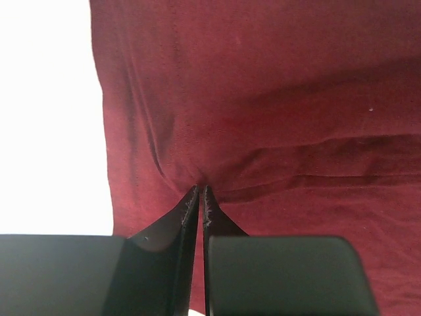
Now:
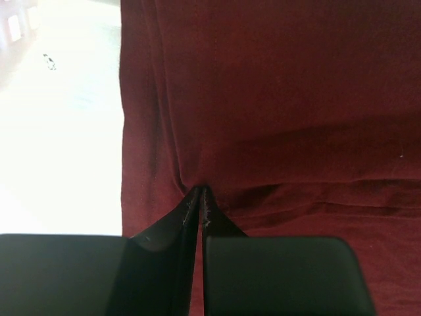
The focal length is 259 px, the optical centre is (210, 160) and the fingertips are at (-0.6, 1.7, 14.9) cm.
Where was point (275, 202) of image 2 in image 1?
[252, 175]
